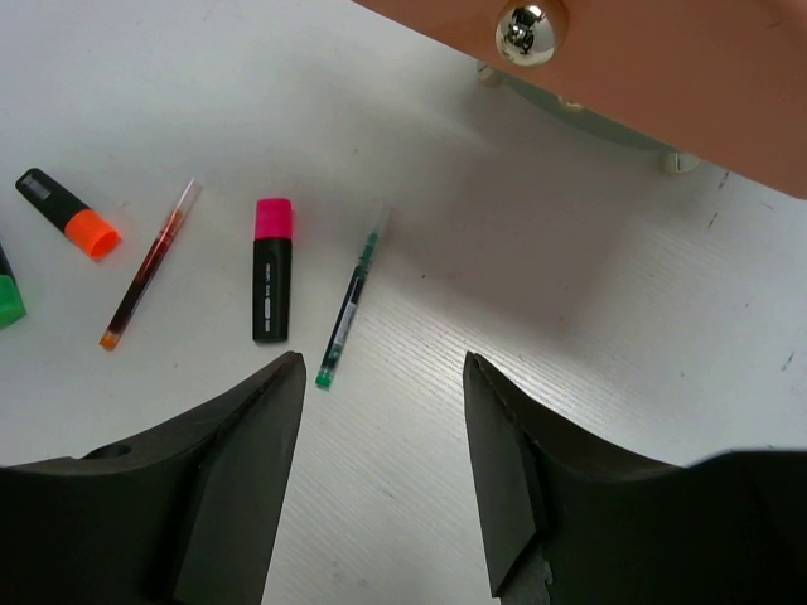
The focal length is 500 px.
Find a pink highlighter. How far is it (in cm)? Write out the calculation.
Location: (272, 211)
Edges: (270, 342), (274, 198)
Size in pixels = sqrt((274 - 270)^2 + (342 - 198)^2) = 144 px
Physical size: about 10.6 cm
Depth = focal length * physical size / size in pixels = 500 * 10.6 / 144 = 36.8 cm
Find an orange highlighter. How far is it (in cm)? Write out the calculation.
Location: (63, 208)
Edges: (55, 226), (79, 199)
Size in pixels = sqrt((79 - 55)^2 + (226 - 199)^2) = 36 px
Physical size: about 2.6 cm
Depth = focal length * physical size / size in pixels = 500 * 2.6 / 36 = 36.1 cm
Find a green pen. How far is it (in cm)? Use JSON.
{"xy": [334, 349], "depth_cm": 32.8}
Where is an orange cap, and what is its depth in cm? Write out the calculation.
Location: (88, 230)
Edges: (72, 216), (110, 250)
Size in pixels = sqrt((110 - 72)^2 + (250 - 216)^2) = 51 px
Physical size: about 3.8 cm
Depth = focal length * physical size / size in pixels = 500 * 3.8 / 51 = 37.3 cm
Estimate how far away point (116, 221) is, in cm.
38.5
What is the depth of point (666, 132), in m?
0.18
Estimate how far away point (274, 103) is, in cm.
40.6
